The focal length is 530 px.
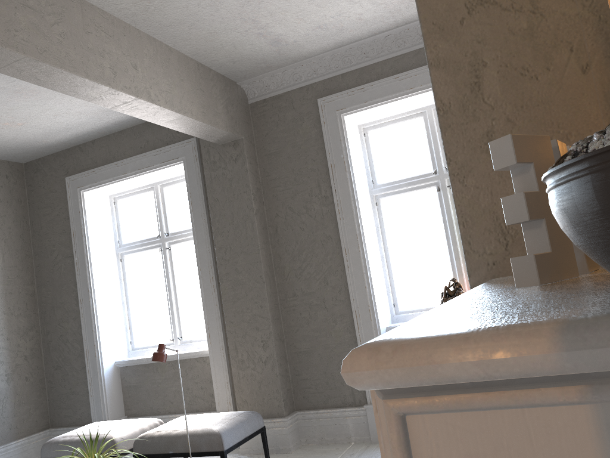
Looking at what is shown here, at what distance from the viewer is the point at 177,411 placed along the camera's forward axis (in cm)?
543

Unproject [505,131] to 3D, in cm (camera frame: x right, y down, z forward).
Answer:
(29, -16, 86)

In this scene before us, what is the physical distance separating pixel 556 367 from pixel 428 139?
467 centimetres

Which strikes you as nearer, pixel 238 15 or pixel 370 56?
pixel 238 15

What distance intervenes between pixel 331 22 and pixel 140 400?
426 centimetres

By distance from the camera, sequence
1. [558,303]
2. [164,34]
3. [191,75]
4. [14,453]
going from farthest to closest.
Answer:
[14,453] > [191,75] > [164,34] > [558,303]

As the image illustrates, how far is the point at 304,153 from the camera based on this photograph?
15.6ft

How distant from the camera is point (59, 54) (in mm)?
2994

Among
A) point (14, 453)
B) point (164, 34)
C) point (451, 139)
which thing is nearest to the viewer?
point (451, 139)

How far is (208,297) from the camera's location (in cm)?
505

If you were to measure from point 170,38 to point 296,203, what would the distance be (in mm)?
1705

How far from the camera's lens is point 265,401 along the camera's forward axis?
458cm

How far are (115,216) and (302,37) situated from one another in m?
3.23

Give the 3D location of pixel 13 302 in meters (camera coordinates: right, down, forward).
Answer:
(-3.39, 0.79, 5.70)

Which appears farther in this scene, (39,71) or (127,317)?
(127,317)

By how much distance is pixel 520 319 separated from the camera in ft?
0.80

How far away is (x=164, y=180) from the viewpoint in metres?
5.81

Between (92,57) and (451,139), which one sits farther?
(92,57)

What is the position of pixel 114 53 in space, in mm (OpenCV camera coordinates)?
(-1379, -1131, 3414)

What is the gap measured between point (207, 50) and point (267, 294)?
2083mm

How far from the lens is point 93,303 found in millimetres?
5614

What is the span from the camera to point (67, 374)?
5.75 meters

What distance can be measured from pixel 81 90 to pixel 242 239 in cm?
189
